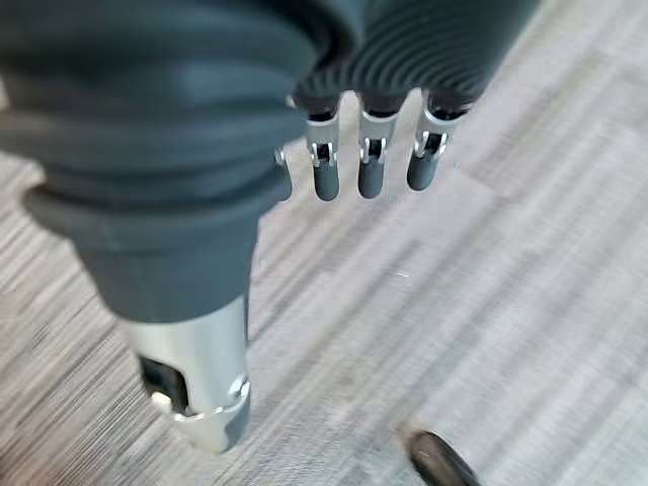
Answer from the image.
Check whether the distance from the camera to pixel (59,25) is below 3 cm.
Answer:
no
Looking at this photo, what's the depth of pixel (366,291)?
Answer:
about 60.2 cm
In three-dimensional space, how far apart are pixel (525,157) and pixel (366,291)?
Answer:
about 38.5 cm
